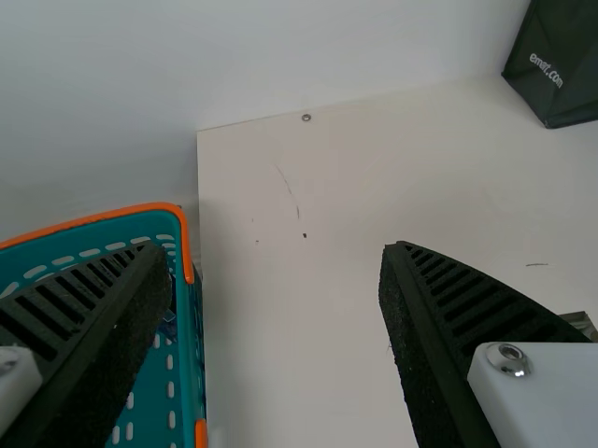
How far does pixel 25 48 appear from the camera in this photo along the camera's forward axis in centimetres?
41.3

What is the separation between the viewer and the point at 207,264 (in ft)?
1.410

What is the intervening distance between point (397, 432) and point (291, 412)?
9.7 cm

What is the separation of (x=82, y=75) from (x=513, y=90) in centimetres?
59.6

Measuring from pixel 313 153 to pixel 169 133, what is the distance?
222 mm

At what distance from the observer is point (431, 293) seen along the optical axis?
0.094 meters

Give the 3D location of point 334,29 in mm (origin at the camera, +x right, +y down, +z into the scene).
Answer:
(45, -242, 463)

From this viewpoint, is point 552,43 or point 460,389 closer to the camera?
point 460,389

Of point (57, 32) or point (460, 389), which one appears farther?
point (57, 32)

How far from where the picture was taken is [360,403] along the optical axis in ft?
1.097

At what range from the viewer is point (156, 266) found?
4.27 inches

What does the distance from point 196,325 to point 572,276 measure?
0.391m

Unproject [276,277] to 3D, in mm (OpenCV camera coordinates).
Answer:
(-26, 67, 412)

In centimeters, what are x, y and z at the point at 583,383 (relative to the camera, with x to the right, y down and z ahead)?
(4.9, 2.8, 6.2)

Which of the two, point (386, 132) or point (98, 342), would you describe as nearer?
point (98, 342)

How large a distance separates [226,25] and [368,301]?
361mm

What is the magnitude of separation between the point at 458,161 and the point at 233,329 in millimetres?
351

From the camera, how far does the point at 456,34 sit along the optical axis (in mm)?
499

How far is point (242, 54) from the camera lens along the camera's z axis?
0.469 m

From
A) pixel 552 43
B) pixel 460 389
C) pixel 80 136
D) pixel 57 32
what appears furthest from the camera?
pixel 80 136

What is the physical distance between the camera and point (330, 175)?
0.485 meters

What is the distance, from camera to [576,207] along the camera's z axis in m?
0.423

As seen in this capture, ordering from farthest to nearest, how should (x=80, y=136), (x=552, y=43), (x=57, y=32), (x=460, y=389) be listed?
1. (x=80, y=136)
2. (x=552, y=43)
3. (x=57, y=32)
4. (x=460, y=389)
